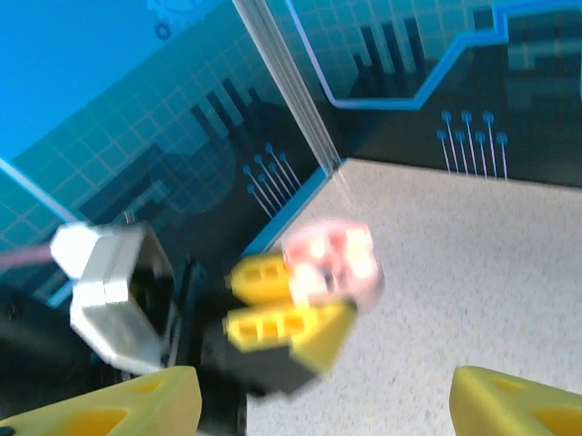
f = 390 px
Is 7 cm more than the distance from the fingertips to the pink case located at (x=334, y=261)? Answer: no
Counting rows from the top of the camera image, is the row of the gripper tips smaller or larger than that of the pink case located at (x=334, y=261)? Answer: larger
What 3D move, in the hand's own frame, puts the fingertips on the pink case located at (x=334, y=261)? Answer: 0.6 cm to the right, 2.6 cm down and 10.8 cm forward
